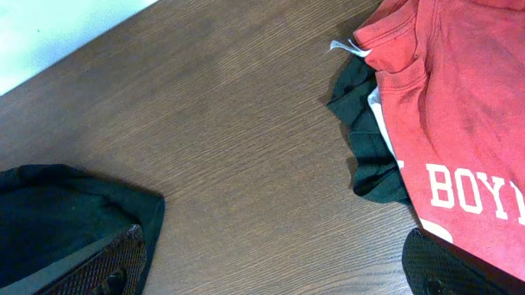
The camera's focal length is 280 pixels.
**how far left-right is the T-shirt seen at <459, 57> relative to the hand
Report lengths in cm.**
Right by 17.9 cm.

**how far left-right is the dark garment seen at <378, 185> relative to the hand
Report lengths in cm.**
Right by 10.6 cm.

**Please estimate how far the T-shirt seen at <459, 57> lies ahead of the gripper tips along its pointing axis. Report lengths in cm.**
About 20.7 cm.

**How far should I advance the hand so its fingertips are level with the dark garment seen at <378, 185> (cm)?**
About 17.0 cm.

